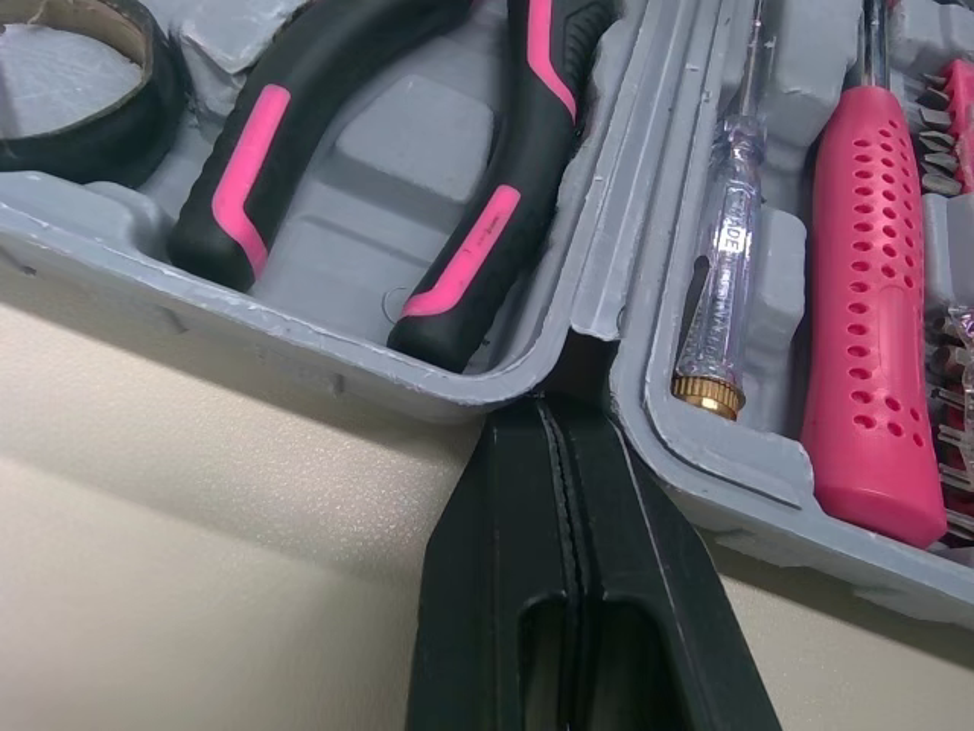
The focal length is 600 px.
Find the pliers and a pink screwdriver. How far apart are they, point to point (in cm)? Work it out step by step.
Pliers: at (340, 41), depth ≈ 9.6 cm
Pink screwdriver: at (868, 442), depth ≈ 8.6 cm
Gap across the image ≈ 10.1 cm
Depth gap = 9.6 − 8.6 = 1.0 cm
Straight-line distance = √(gap across the image² + depth gap²) = √(10.1² + 1.0²) = 10.1 cm
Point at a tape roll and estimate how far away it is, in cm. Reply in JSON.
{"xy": [119, 143], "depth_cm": 9.0}
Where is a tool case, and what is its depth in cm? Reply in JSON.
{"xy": [390, 178], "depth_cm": 10.2}
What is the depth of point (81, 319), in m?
0.089
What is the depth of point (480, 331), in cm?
8.4
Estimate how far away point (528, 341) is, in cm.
7.9
